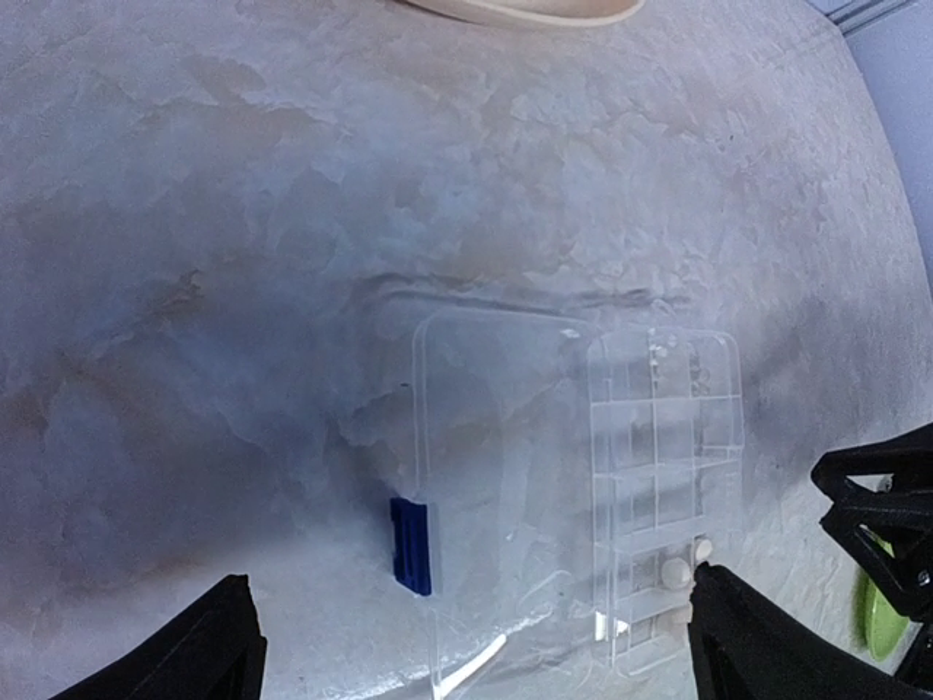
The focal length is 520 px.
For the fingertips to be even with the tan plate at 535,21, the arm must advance 13 centimeters.
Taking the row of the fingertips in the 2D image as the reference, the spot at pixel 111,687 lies below it.
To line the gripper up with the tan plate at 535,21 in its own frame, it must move 12 centimeters up.
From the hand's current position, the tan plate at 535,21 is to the right.
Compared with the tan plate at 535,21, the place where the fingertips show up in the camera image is lower.
